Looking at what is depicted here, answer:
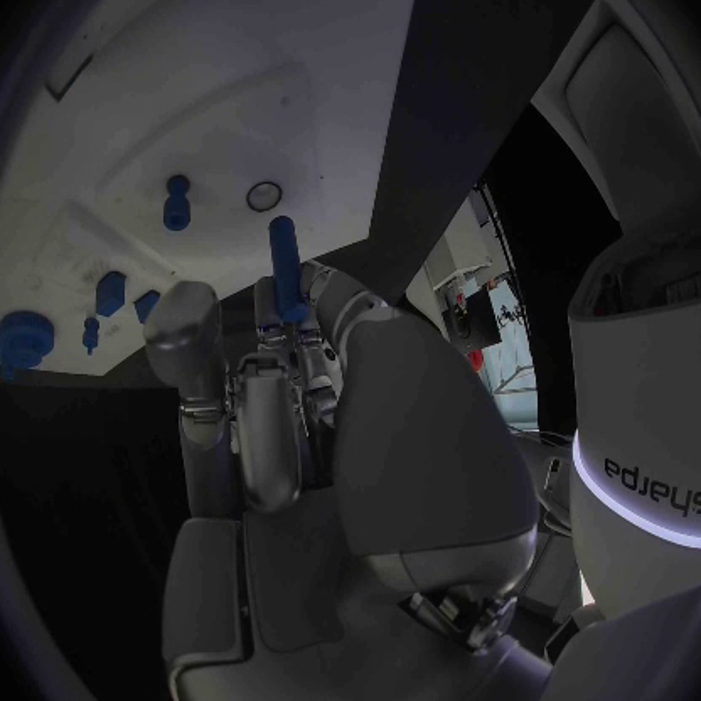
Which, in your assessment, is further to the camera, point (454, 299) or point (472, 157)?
point (454, 299)

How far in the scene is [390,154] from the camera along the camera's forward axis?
13.5 cm

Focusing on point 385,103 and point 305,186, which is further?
point 305,186

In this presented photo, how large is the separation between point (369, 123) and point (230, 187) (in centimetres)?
8.6

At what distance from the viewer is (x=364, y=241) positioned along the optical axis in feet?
0.798

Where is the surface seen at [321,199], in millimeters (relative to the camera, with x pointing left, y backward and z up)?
(23, -155, 90)

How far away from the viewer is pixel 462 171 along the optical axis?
17.3 centimetres

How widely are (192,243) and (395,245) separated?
9.04 inches

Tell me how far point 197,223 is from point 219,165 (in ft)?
0.134

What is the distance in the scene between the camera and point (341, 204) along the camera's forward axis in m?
0.170

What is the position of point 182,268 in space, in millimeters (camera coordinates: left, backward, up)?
(132, -145, 51)

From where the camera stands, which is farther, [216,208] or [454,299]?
[454,299]

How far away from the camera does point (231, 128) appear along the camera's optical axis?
0.076 metres

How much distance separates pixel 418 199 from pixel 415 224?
0.046 meters

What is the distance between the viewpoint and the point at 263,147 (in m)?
0.093

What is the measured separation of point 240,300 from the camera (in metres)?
0.253

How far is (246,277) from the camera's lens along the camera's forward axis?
0.205 m

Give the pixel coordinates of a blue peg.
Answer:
(283, 262)
